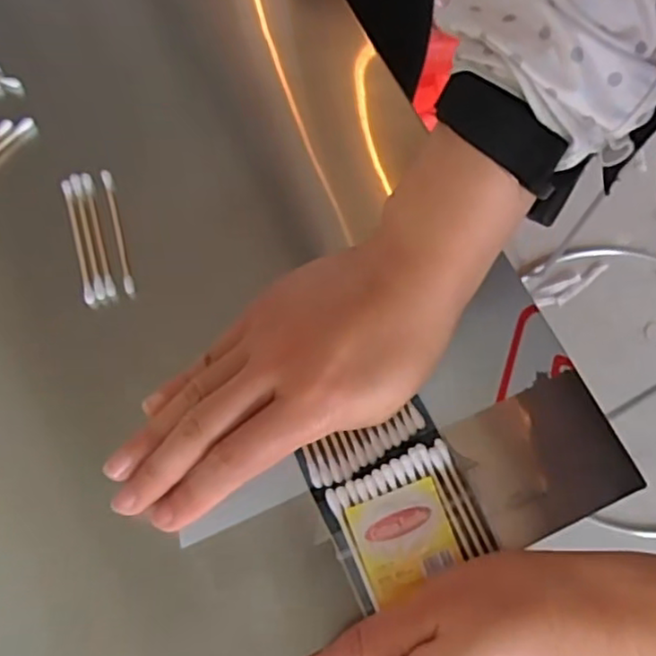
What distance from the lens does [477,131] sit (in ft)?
0.806

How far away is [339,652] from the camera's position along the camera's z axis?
24.7 centimetres

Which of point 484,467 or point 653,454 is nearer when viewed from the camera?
point 484,467

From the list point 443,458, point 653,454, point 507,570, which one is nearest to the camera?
point 507,570

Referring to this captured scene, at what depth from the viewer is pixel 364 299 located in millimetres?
262

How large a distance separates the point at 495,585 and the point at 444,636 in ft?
0.091

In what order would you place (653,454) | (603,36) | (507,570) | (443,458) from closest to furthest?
(603,36) < (507,570) < (443,458) < (653,454)

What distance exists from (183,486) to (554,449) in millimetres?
162

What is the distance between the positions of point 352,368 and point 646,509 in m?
0.609

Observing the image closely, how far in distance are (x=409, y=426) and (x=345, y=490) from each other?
41mm

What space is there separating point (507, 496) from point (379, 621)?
0.254ft

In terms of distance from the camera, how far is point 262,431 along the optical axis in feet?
0.815

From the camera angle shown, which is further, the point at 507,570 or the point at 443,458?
the point at 443,458

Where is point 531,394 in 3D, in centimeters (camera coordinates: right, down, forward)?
(9.3, 3.0, 29.2)

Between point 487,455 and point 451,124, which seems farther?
point 487,455

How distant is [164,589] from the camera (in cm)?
26.5

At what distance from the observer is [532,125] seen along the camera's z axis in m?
0.234

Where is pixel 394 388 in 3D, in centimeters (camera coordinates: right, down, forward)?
(2.7, 2.5, 26.1)

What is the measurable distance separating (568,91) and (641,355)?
2.088ft

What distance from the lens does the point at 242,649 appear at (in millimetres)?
256

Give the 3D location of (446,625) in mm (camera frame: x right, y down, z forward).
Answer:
(43, 107, 231)

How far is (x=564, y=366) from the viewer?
298 mm

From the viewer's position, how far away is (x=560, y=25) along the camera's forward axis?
8.74 inches
